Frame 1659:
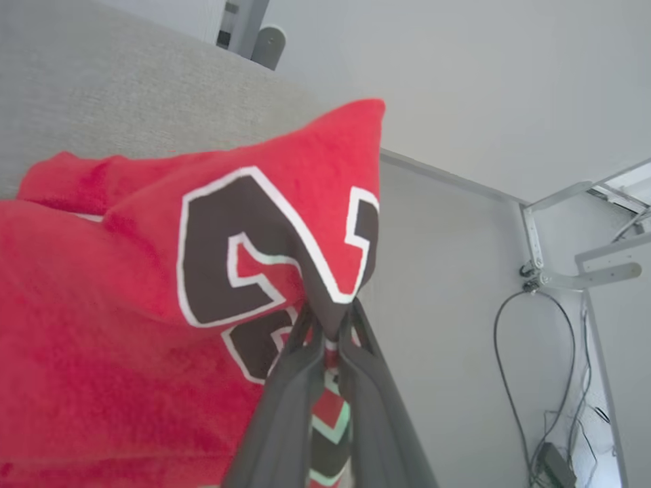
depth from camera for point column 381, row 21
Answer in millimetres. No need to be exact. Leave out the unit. 517
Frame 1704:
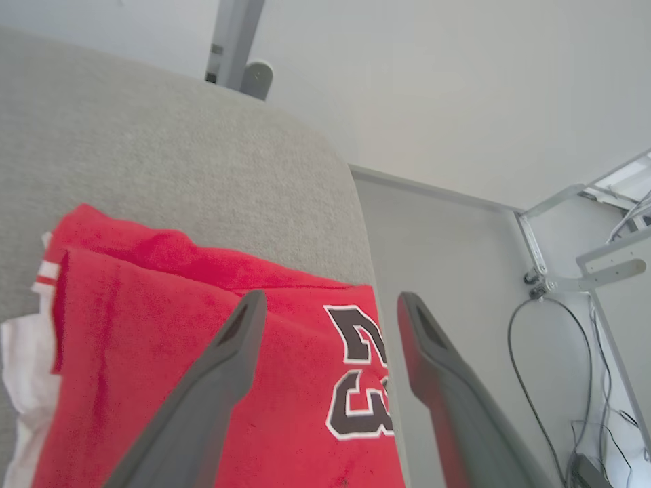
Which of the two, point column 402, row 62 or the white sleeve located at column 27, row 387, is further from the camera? point column 402, row 62
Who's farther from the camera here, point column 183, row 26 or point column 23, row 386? point column 183, row 26
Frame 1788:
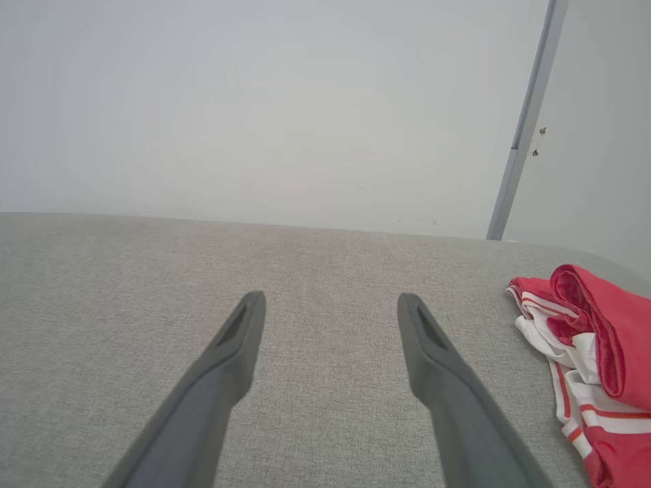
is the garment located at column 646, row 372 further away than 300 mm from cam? no
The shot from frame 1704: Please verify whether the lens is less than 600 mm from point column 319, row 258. yes
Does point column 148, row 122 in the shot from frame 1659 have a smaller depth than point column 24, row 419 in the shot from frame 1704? no
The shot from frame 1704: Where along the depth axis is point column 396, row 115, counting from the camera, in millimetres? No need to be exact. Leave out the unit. 658
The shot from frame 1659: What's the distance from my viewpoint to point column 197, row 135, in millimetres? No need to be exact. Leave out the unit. 268
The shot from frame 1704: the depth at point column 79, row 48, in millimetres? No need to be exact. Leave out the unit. 261
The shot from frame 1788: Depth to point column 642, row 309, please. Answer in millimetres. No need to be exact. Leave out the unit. 235
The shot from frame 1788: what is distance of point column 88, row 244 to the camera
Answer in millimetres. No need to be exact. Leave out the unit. 400
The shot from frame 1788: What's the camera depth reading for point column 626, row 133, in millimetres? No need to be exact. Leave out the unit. 582
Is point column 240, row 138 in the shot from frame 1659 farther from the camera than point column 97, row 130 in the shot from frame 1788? no
